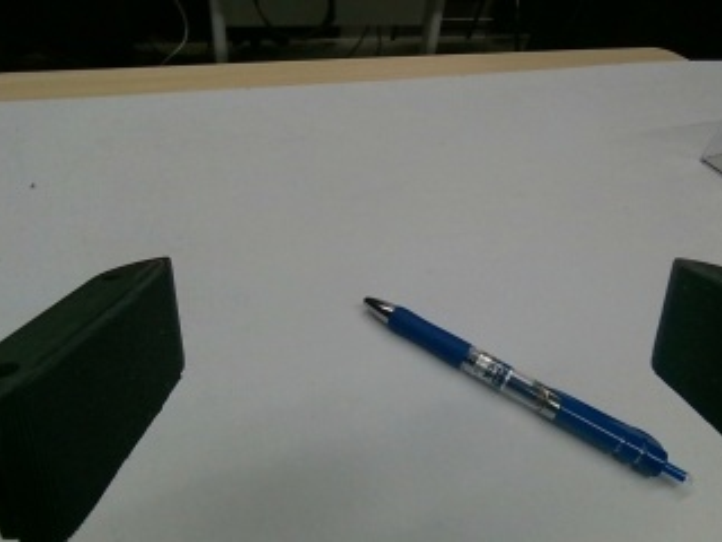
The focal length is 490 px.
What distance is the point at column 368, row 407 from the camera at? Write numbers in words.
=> eight inches
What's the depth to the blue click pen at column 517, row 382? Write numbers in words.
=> eight inches
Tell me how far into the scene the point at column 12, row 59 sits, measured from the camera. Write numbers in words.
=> fifty-six inches
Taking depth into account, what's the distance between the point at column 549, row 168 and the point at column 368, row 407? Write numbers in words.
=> nine inches
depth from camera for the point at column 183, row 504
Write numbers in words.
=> seven inches
